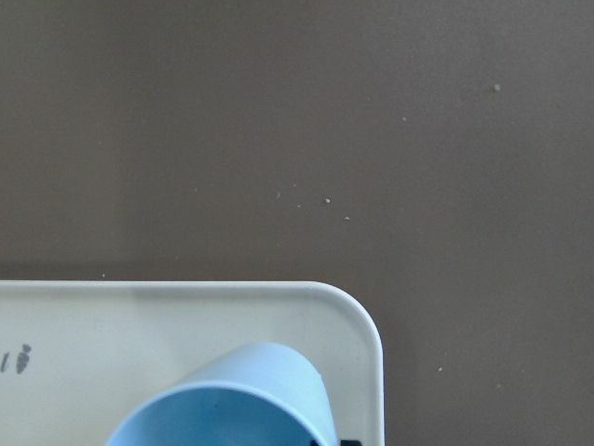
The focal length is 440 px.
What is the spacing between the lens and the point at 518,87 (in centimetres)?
20.9

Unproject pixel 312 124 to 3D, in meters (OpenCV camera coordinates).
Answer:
(0.008, -0.050, 0.224)

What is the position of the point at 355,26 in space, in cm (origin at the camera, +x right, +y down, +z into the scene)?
(2.9, -9.8, 22.0)

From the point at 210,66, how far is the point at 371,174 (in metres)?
0.101

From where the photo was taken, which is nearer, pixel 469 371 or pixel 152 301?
pixel 469 371

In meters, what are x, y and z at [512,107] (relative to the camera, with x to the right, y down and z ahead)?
(0.102, -0.055, 0.210)

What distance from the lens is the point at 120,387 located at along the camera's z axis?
237 mm

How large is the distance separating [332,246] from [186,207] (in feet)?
0.260

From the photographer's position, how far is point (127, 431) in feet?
0.568

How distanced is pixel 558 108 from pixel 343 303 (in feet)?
0.448

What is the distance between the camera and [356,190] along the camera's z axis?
0.723ft

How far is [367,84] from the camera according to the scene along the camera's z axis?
0.220 meters

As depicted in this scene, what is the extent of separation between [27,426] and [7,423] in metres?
0.013

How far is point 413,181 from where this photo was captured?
0.710 feet

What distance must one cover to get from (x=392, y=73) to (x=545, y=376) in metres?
0.162

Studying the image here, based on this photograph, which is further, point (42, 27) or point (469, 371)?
point (42, 27)

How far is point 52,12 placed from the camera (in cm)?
24.4

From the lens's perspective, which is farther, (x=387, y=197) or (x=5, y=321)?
(x=5, y=321)

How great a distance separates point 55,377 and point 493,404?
0.749 feet

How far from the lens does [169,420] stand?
0.187 meters

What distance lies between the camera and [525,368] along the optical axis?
0.209 meters
